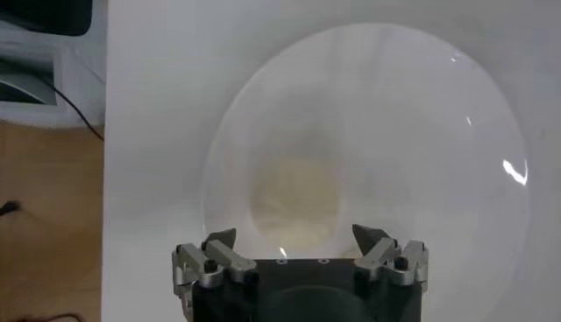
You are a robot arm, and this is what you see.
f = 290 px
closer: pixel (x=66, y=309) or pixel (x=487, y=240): Pixel (x=487, y=240).
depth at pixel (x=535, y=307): 324 millimeters.
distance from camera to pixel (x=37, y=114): 712 millimeters.
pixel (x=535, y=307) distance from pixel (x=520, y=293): 27 millimeters.
